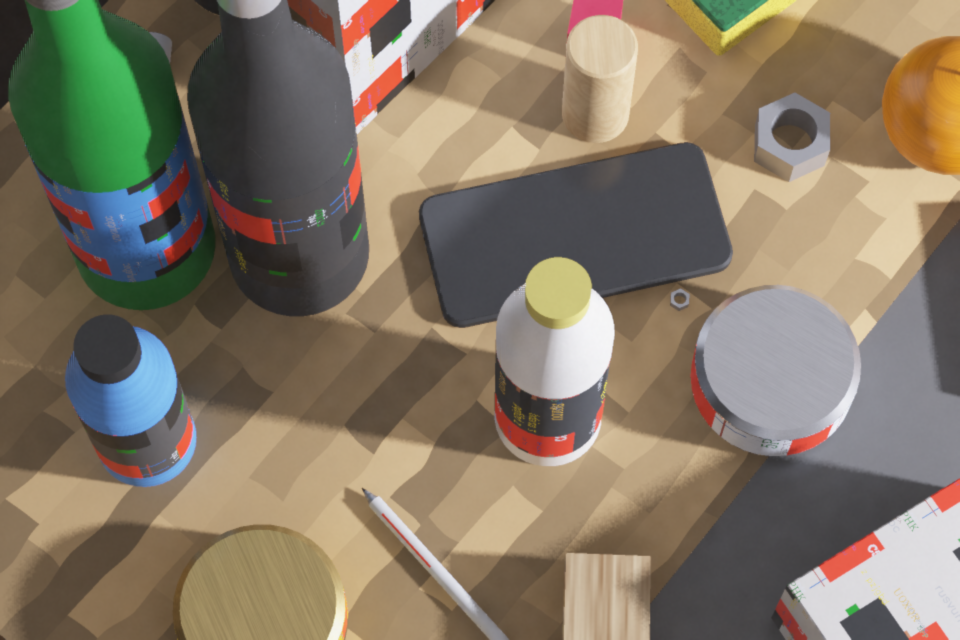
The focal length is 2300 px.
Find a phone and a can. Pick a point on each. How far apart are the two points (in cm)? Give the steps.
Phone: pixel (580, 220), depth ~ 123.3 cm
Can: pixel (775, 370), depth ~ 117.3 cm
Gap across the image ~ 12.5 cm
Depth gap = 123.3 - 117.3 = 6.0 cm
Distance = sqrt(gap across the image**2 + depth gap**2) = sqrt(12.5**2 + 6.0**2) = 13.9 cm
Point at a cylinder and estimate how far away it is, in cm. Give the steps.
Position in the image: (599, 78)
Edge pixels: (564, 74), (632, 83)
Size in the image = sqrt((632 - 564)**2 + (83 - 74)**2) = 69 px
Actual size ~ 3.6 cm
Depth = focal length * actual size / size in the image = 2300 * 3.6 / 69 = 120.0 cm
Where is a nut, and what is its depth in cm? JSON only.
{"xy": [675, 304], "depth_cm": 121.9}
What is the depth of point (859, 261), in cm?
123.3
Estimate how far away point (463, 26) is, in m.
1.28
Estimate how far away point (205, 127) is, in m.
1.05
